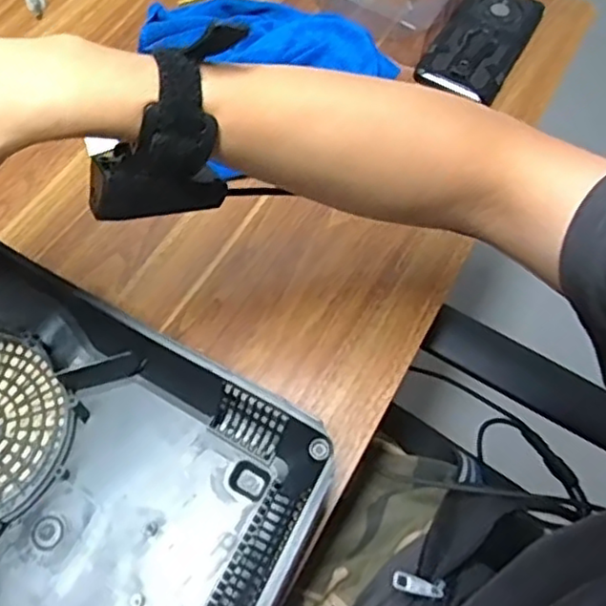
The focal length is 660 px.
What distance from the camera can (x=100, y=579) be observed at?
0.429m

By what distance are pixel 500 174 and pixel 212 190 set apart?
154 mm

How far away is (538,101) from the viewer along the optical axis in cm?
65.2

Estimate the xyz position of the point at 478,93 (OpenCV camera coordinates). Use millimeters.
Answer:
(170, -204, 620)

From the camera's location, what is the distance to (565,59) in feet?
2.224

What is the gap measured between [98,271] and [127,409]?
0.124 metres

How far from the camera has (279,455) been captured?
45.9 centimetres

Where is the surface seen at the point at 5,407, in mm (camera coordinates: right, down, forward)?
(-208, 70, 468)

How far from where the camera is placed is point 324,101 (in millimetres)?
314

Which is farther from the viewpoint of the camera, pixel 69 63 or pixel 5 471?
pixel 5 471

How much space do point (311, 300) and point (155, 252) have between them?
0.135 metres

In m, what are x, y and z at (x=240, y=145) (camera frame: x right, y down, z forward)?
(-0.031, -0.078, 0.314)

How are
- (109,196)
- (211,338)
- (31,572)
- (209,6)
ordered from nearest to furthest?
(109,196) < (31,572) < (211,338) < (209,6)

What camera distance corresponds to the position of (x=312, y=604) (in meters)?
0.577

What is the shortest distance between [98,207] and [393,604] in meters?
0.397

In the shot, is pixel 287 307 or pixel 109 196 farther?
pixel 287 307

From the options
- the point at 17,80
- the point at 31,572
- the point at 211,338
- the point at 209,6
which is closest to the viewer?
the point at 17,80

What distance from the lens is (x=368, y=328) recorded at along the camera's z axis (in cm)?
52.5

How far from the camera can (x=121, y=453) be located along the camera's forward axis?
1.505 feet

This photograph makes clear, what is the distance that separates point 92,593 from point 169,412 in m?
0.114

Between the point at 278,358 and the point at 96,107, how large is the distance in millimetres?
270

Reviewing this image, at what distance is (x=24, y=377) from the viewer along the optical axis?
475mm

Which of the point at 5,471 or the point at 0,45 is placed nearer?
the point at 0,45
